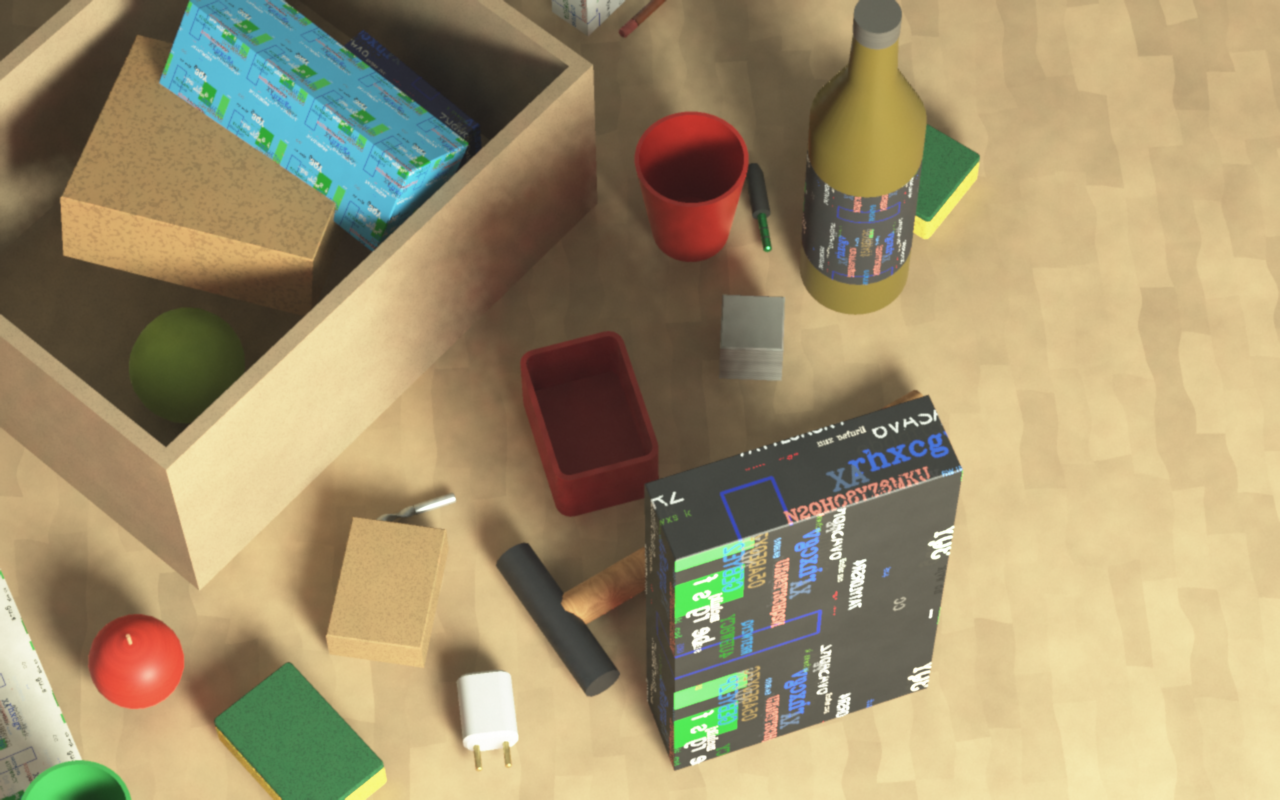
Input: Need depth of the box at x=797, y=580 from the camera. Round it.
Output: 2.0 meters
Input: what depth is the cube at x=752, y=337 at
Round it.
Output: 2.3 meters
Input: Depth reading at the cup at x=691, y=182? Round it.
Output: 2.3 meters
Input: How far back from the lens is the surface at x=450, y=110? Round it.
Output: 2.3 meters
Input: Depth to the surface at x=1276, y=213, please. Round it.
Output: 2.4 meters
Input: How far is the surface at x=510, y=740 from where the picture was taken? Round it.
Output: 2.1 meters
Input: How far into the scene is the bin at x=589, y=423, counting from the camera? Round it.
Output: 2.3 meters
